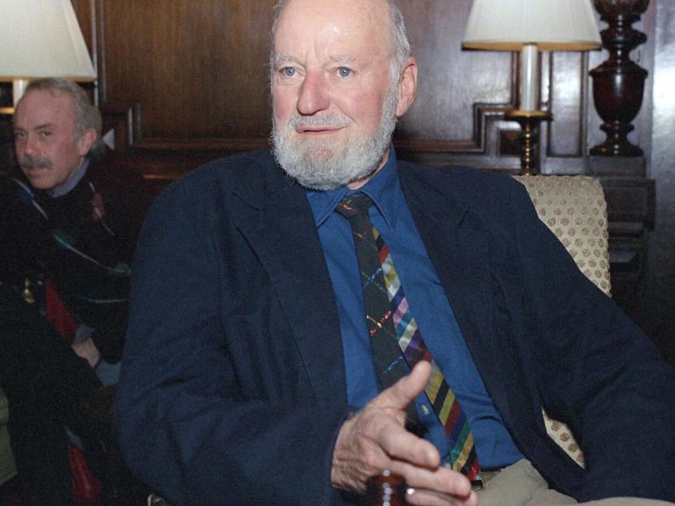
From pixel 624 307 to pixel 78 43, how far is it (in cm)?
208

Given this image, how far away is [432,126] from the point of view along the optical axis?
3.55 meters

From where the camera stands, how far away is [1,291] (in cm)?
275

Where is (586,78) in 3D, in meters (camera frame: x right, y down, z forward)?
(0.88, -0.62, 3.43)

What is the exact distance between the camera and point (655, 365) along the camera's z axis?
5.49ft

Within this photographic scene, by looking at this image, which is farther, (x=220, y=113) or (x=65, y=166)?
(x=220, y=113)

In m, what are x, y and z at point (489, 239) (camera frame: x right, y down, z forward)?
(0.28, -0.03, 1.79)

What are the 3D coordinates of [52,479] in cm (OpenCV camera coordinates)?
(-79, 63, 270)

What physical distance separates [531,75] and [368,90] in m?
1.19

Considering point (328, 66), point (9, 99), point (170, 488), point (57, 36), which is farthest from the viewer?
point (9, 99)

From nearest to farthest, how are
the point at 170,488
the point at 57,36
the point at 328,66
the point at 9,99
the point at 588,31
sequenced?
1. the point at 170,488
2. the point at 328,66
3. the point at 588,31
4. the point at 57,36
5. the point at 9,99

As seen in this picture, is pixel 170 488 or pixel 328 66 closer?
pixel 170 488

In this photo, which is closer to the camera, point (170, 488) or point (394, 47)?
point (170, 488)

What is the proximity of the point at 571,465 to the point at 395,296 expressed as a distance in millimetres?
427

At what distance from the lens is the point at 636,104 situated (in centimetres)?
326

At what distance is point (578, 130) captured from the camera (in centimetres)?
346

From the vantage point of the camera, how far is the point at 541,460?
1637 millimetres

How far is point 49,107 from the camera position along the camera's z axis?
10.2 feet

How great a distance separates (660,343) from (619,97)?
3.01 feet

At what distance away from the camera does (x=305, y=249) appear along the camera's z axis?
165 cm

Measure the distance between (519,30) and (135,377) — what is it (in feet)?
5.52

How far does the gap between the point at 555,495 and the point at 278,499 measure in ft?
1.86

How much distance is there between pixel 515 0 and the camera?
8.98ft
